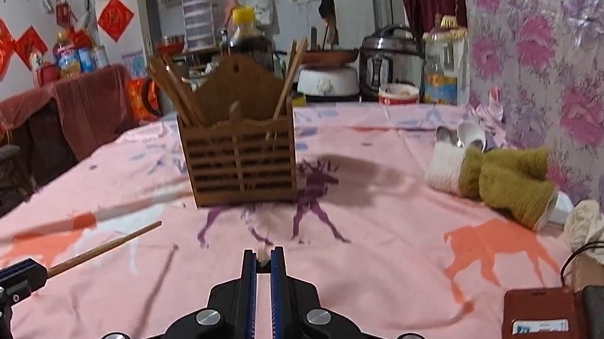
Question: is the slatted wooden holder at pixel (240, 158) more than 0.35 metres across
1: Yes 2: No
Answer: 2

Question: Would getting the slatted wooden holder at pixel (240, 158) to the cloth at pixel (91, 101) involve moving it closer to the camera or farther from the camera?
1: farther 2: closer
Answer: 1

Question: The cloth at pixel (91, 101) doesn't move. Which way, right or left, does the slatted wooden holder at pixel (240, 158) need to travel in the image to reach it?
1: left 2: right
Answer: 1

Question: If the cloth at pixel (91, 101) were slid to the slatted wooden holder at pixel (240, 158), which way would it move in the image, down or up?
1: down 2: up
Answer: 1

